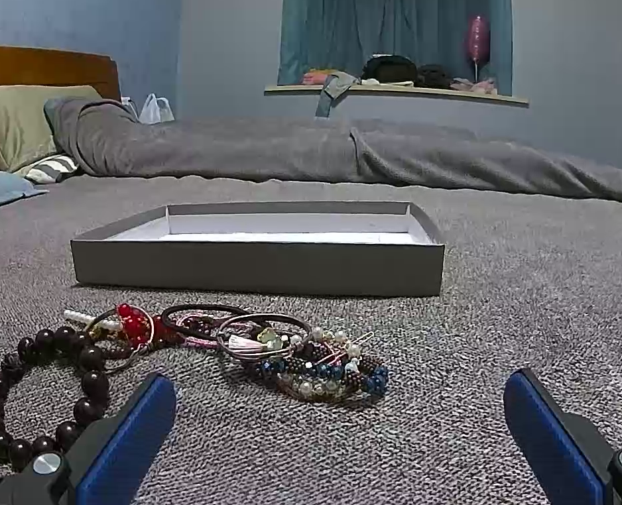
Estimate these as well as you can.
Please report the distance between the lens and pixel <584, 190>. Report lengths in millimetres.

705

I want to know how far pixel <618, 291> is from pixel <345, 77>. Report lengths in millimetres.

2340

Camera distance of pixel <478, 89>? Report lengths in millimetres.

2233

